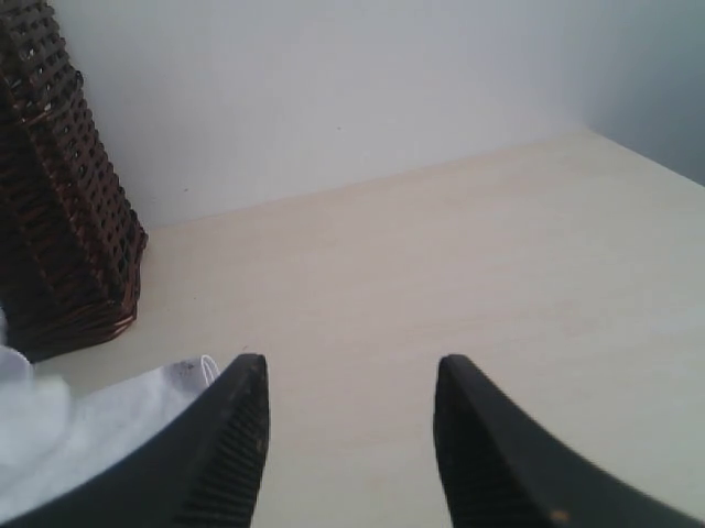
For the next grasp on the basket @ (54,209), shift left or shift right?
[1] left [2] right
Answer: 1
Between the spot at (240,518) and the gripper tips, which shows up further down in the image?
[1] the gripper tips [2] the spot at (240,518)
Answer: 2
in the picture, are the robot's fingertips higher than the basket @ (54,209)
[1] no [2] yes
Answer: 1
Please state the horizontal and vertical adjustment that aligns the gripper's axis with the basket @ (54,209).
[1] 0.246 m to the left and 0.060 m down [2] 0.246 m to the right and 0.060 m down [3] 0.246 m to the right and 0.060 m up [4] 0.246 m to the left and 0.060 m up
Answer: 1
